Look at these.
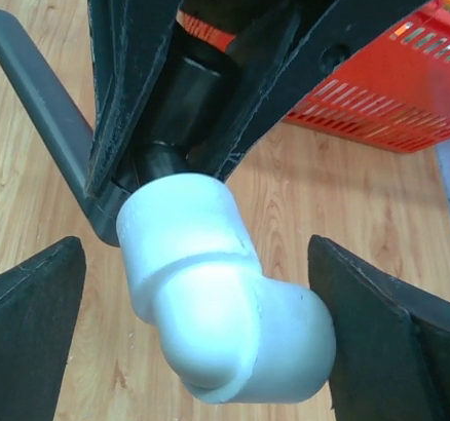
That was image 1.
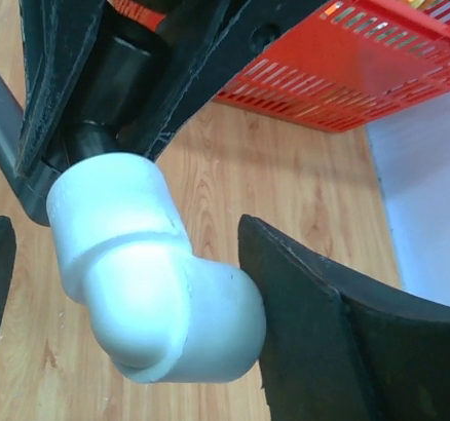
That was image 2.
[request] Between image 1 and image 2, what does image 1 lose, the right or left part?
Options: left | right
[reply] right
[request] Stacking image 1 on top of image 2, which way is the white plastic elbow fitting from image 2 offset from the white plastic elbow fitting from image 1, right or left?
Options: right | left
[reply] left
